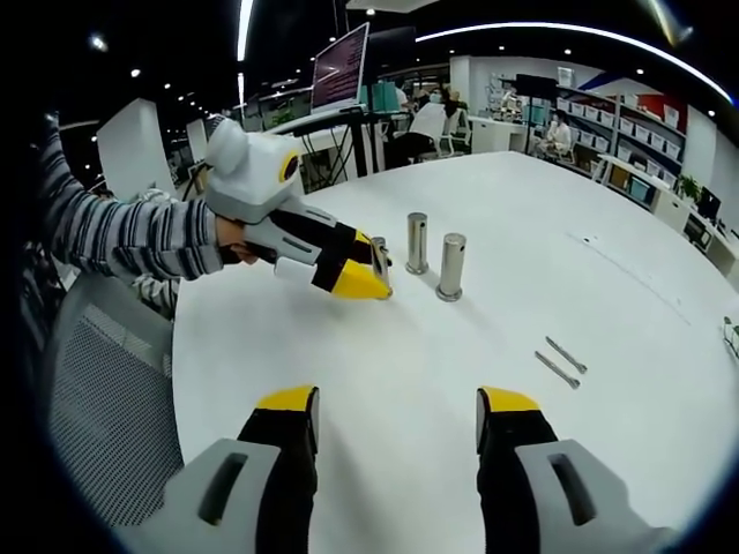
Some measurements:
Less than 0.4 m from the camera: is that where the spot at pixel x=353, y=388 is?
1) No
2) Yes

2)

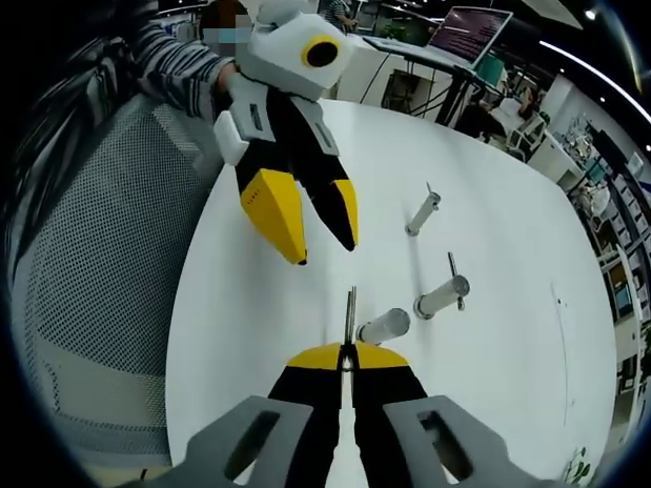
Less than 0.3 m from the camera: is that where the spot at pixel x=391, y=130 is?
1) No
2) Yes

1)

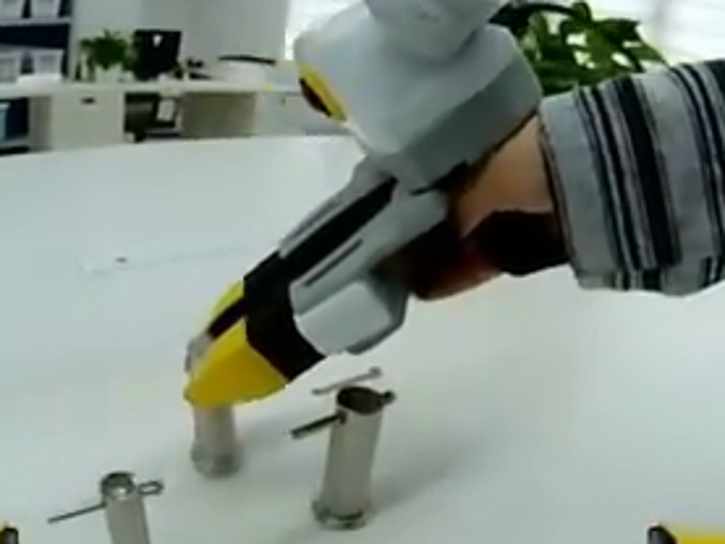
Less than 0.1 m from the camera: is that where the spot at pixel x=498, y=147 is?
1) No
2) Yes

1)

